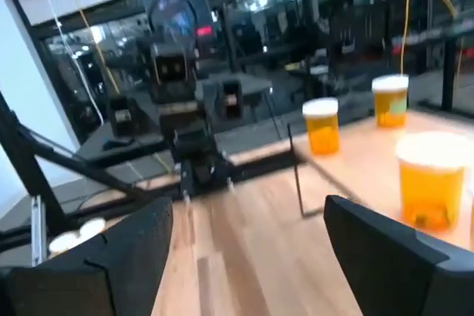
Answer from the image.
<question>How much approach distance remains between the fingertips and the round white cap near (429, 149)? Reply in plain English.</question>
<answer>0.105 m forward.</answer>
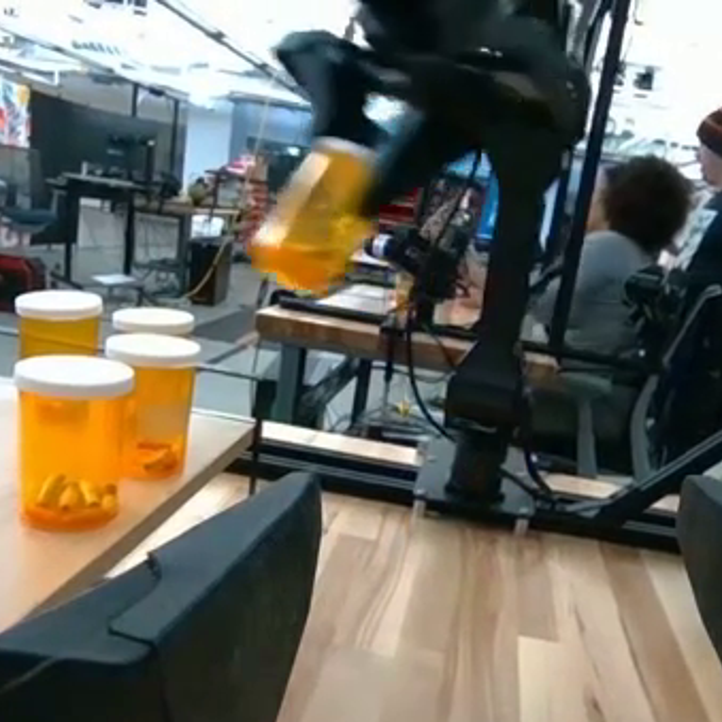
<question>How much approach distance remains between the fingertips and the round white cap near (43, 305)? Reply in plain English.</question>
<answer>0.279 m forward.</answer>
